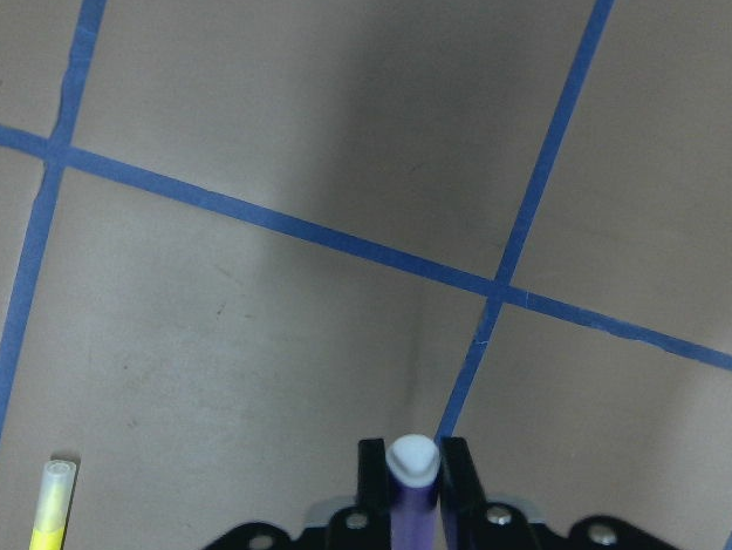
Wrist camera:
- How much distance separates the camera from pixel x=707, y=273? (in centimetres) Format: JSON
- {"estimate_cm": 33.5}
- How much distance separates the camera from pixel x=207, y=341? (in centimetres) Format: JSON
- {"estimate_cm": 29.6}
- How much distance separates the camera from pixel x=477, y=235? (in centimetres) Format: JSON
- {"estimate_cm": 30.6}
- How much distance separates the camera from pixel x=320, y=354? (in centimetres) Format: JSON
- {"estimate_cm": 30.7}
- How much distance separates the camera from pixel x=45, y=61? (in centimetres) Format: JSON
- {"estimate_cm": 25.6}
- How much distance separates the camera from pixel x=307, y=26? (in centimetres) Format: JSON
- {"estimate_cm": 27.0}
